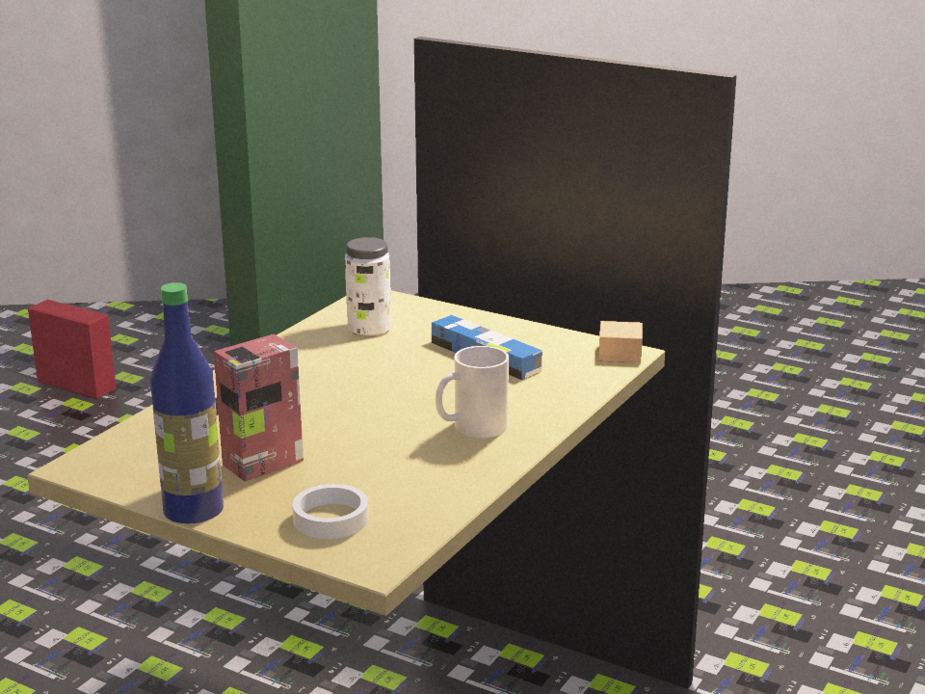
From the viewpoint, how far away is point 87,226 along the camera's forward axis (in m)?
4.442

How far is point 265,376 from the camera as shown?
187.4cm

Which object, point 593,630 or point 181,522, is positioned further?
point 593,630

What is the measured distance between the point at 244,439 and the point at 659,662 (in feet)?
3.914

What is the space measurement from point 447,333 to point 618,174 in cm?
41.9

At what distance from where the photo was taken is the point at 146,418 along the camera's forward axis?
2.078 m

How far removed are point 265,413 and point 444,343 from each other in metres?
0.474

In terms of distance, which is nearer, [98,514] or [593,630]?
[98,514]

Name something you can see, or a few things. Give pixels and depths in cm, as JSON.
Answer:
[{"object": "bottle", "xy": [185, 418], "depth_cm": 175.3}]

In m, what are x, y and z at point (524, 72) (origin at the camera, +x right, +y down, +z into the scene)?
(0.105, -0.464, 2.461)

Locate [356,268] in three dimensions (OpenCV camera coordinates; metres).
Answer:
(-0.168, -0.124, 2.296)

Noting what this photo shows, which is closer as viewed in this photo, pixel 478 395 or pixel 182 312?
pixel 182 312

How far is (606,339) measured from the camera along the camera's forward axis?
7.342 ft

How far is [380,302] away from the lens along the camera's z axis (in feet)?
7.618

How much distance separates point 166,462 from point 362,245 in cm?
63.9

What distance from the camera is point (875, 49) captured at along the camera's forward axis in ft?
14.409

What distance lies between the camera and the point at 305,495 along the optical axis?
1828 mm

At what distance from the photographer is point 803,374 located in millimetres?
4033
